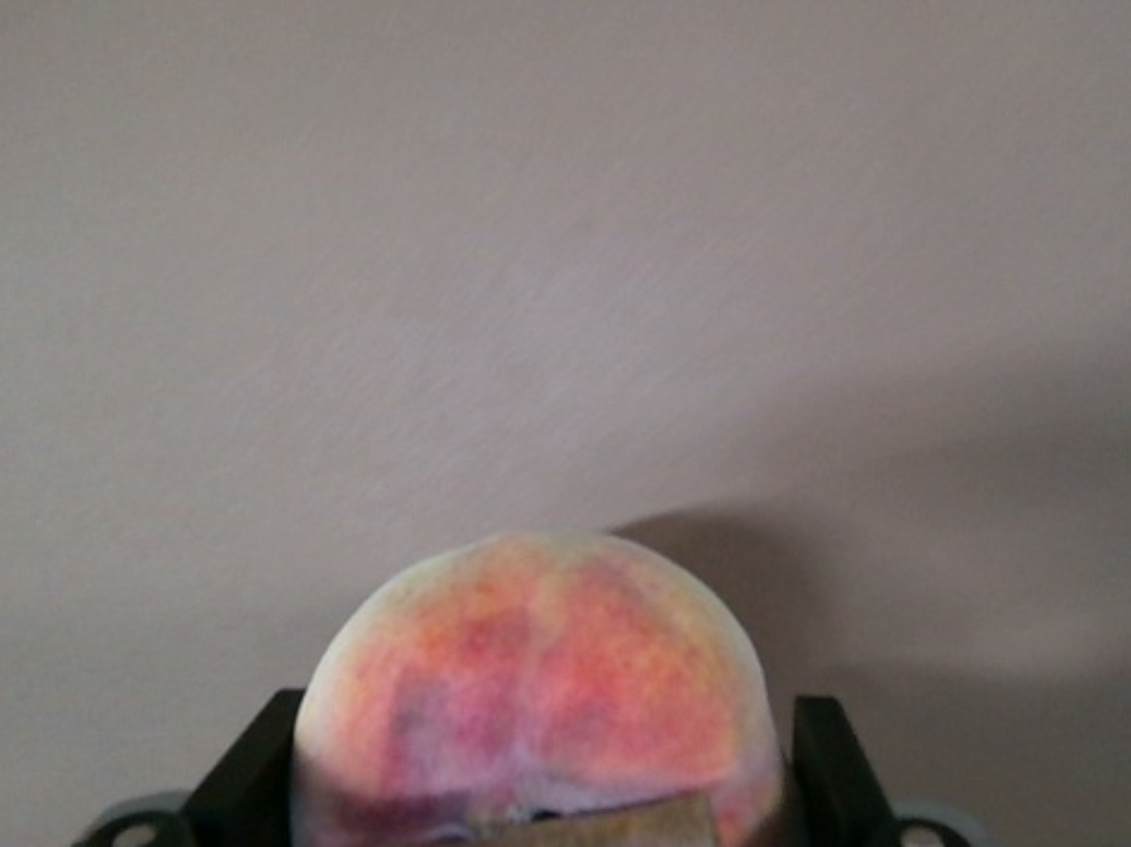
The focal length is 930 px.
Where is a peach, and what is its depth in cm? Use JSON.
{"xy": [533, 684], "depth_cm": 11.7}
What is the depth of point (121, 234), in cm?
21.6
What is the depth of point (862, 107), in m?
0.177
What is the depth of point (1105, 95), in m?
0.166
